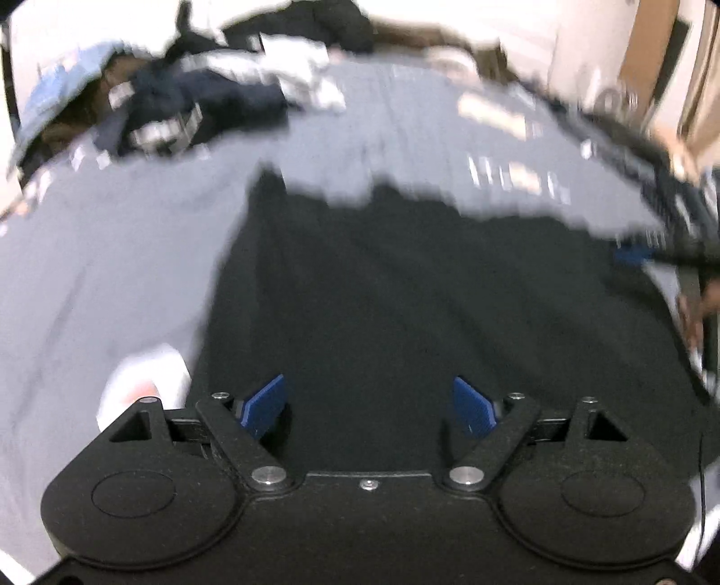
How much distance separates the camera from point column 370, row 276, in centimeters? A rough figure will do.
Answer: Roughly 25cm.
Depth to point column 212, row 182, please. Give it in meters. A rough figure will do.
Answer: Roughly 0.33m.
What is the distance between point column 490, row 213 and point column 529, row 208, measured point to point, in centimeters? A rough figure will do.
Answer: Roughly 11cm.
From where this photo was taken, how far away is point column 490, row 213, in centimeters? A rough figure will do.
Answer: Roughly 34cm.
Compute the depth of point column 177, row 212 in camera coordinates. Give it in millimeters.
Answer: Roughly 289mm.
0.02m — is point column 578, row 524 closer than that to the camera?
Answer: Nope.
